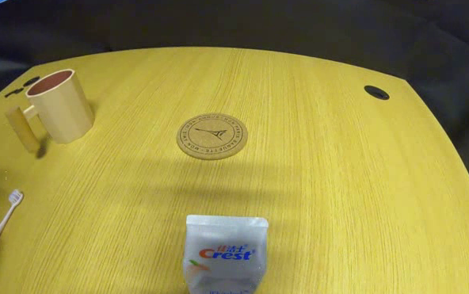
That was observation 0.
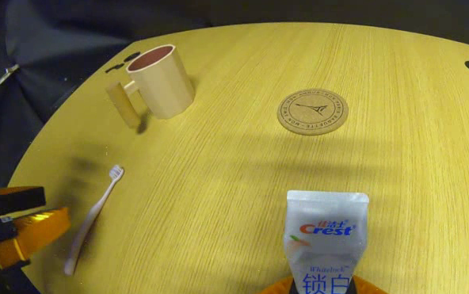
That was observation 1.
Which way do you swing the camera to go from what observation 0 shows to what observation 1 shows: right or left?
left
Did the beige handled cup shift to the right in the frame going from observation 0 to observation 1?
yes
